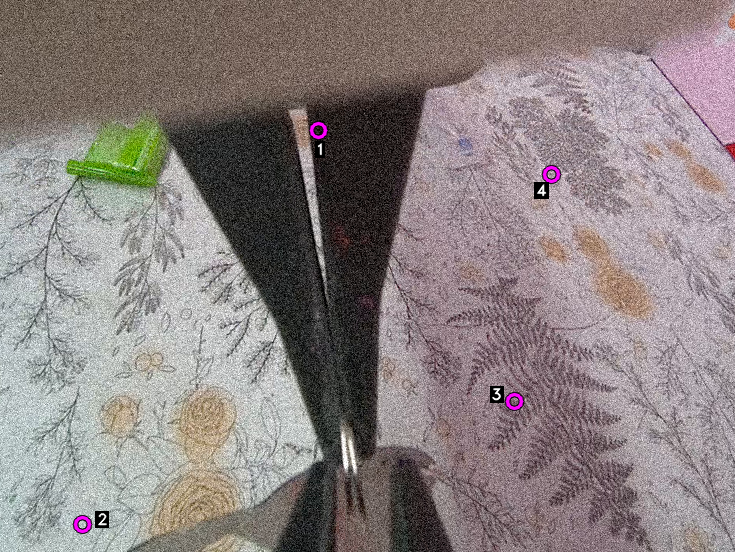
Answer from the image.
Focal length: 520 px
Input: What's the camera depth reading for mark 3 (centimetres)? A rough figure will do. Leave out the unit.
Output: 32
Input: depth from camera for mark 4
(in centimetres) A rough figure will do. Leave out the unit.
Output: 46
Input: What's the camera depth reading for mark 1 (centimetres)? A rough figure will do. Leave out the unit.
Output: 8
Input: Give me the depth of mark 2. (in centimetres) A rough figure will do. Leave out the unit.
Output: 23
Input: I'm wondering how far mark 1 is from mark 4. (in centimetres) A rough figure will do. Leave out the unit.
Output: 42
